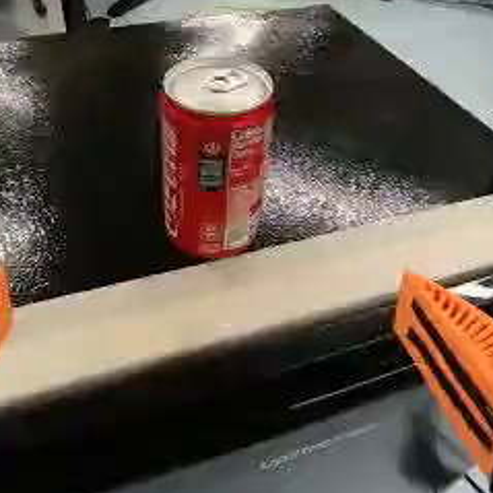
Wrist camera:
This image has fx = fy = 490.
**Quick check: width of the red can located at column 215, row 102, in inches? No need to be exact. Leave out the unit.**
2

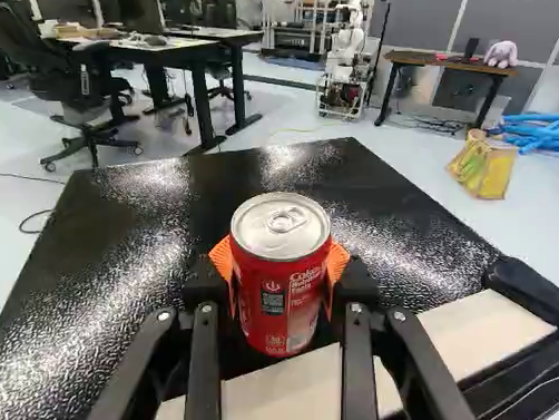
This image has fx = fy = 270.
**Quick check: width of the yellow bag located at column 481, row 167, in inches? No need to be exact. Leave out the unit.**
15

